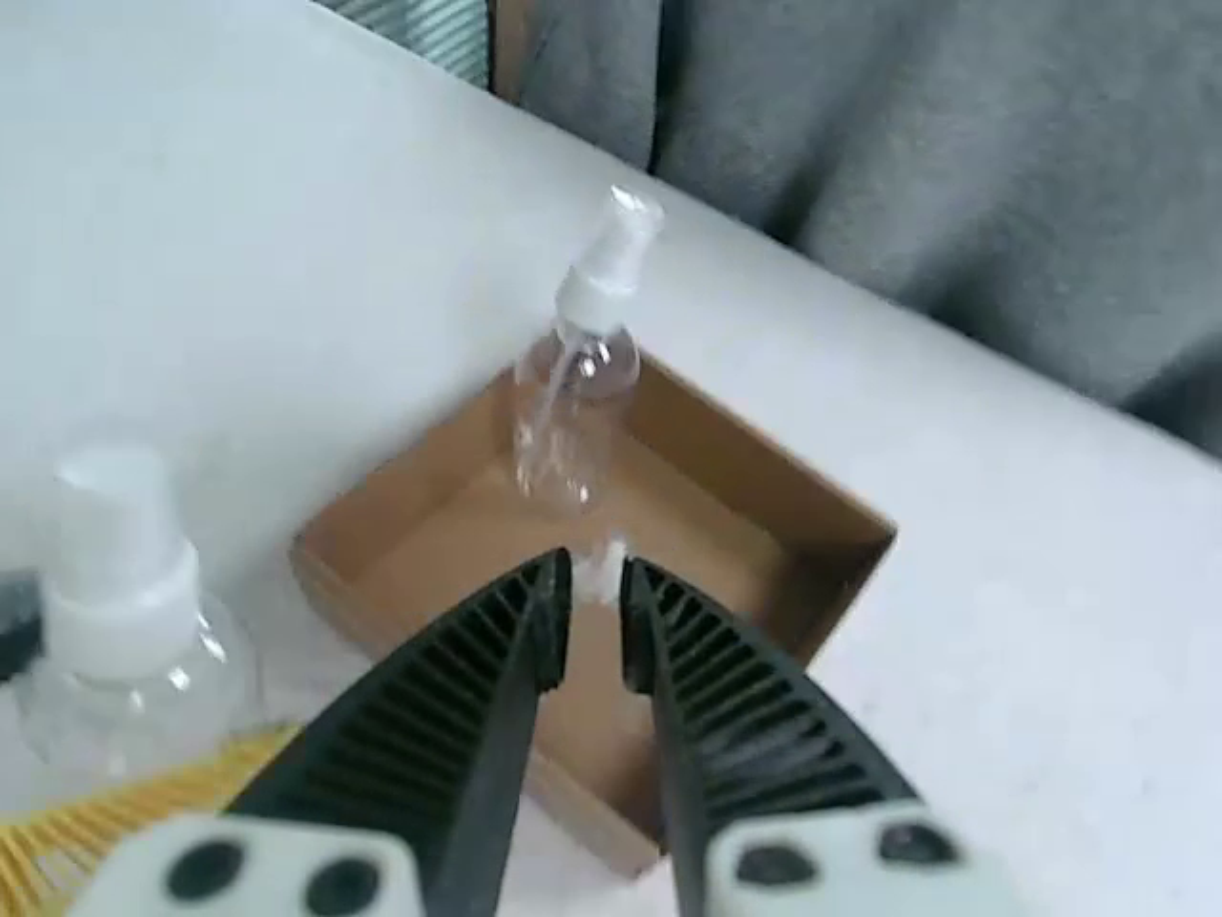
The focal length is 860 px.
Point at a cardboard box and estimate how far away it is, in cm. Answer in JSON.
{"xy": [711, 501], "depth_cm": 39.9}
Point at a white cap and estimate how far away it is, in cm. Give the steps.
Location: (604, 277)
Endpoints: (579, 327), (644, 197)
Size in the image = √((644 − 579)² + (327 − 197)²) = 145 px
Actual size ≈ 4.7 cm
Depth = focal length × actual size / size in the image = 860 × 4.7 / 145 = 27.9 cm
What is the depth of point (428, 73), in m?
0.536
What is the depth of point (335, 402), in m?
0.390
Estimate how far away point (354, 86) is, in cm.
51.3
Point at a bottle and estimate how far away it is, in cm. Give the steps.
Location: (575, 381)
Endpoints: (545, 336), (638, 365)
Size in the image = √((638 − 545)² + (365 − 336)²) = 97 px
Actual size ≈ 3.6 cm
Depth = focal length × actual size / size in the image = 860 × 3.6 / 97 = 31.9 cm
